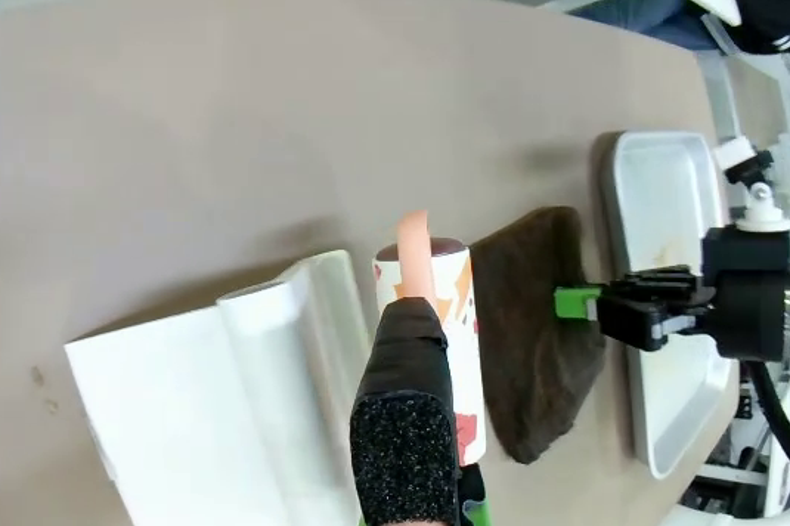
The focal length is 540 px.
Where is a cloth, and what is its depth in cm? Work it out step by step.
Pixel: (542, 361)
Endpoints: (527, 215), (552, 441)
Apparent size = √((552 - 527)² + (441 - 215)²) = 227 px
Actual size ≈ 17.2 cm
Depth = focal length · actual size / apparent size = 540 · 17.2 / 227 = 40.9 cm
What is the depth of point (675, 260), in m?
0.563
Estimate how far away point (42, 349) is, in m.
0.200
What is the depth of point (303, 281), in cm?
18.4
